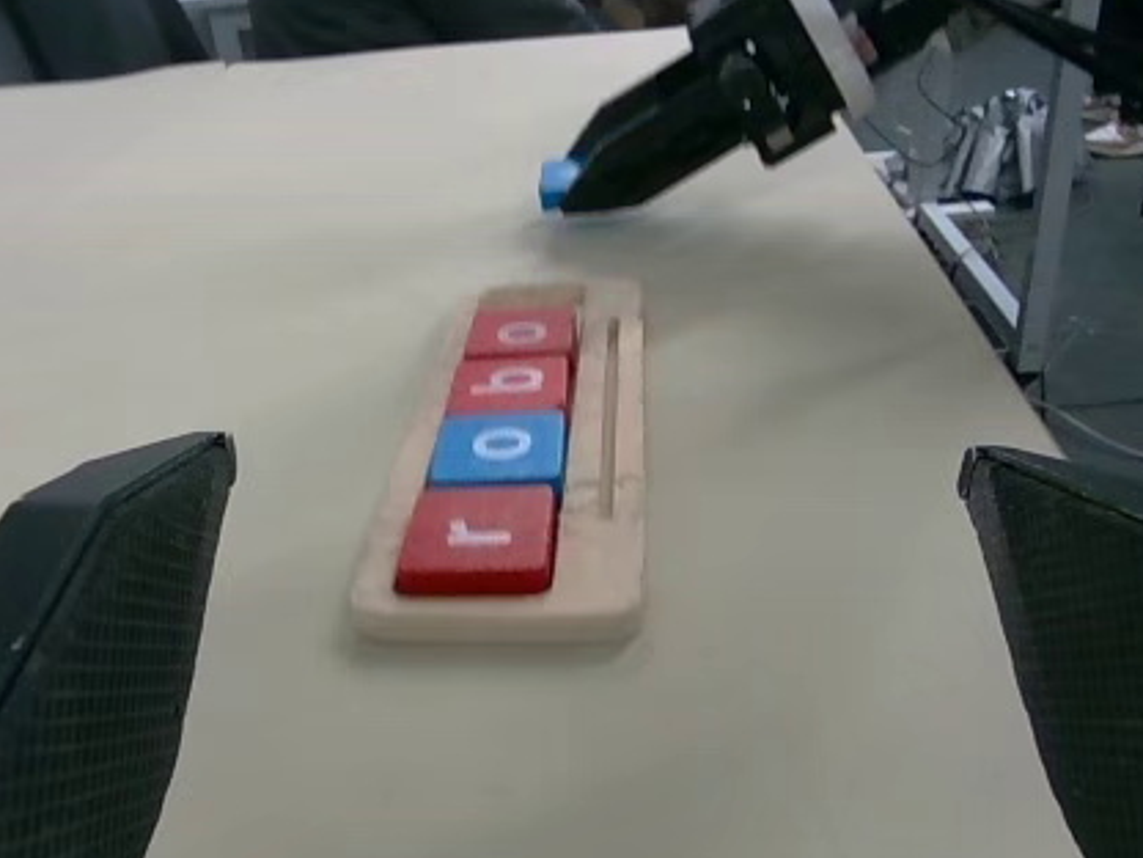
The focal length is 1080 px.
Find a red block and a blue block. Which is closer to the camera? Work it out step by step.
Red block: pixel (476, 540), depth ≈ 21.1 cm
Blue block: pixel (506, 446), depth ≈ 24.0 cm
Compare the depths: 21.1 < 24.0
Closer to the camera: red block
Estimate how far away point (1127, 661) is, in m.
0.074
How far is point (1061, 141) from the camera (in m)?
1.274
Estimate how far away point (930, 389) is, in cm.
27.3
